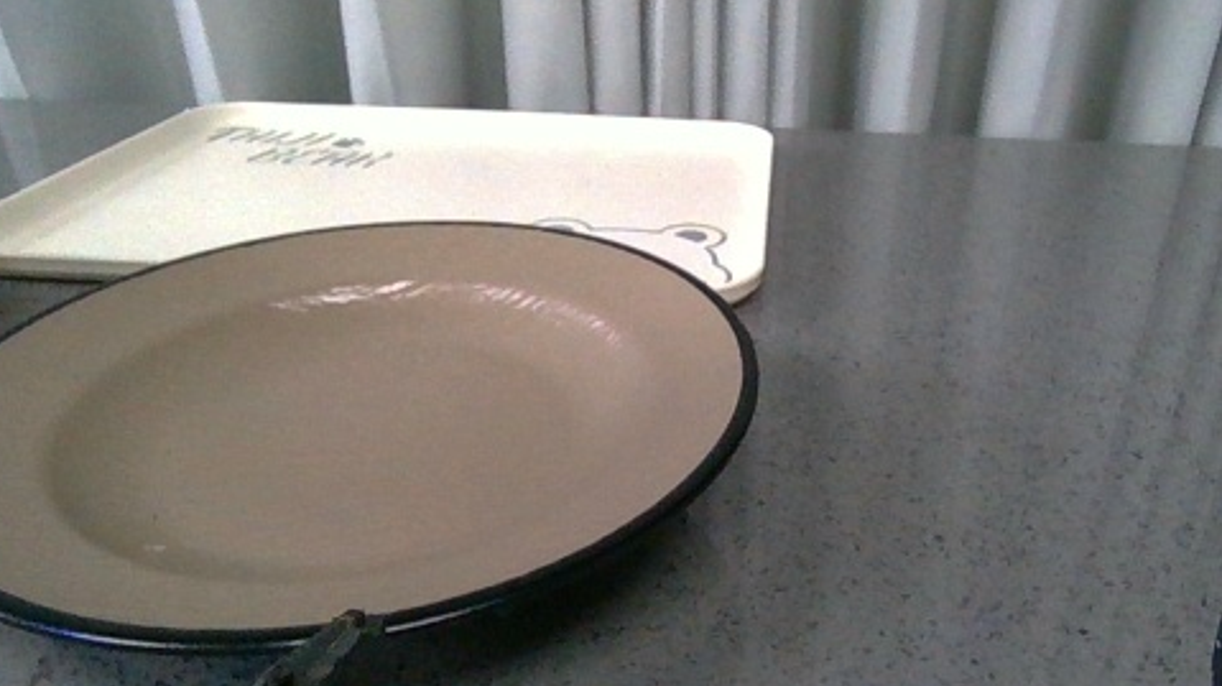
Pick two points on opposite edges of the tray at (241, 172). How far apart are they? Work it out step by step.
Real size ≈ 39.2 cm
Edge pixels: (28, 186), (767, 209)
Size in pixels = √((767 - 28)² + (209 - 186)²) = 739 px
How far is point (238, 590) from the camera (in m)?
0.220
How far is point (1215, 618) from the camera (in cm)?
27.8
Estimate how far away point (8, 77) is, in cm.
72.8
